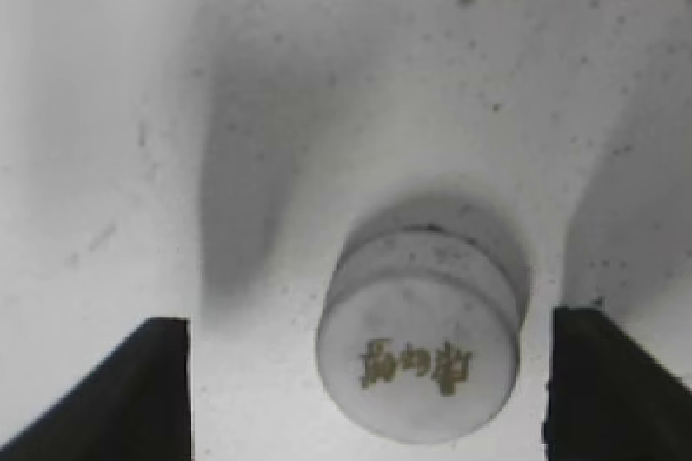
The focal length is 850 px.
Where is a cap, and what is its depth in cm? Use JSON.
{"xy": [419, 338], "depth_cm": 11.2}
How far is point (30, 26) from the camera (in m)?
0.114
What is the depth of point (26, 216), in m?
0.128
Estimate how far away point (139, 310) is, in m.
0.132
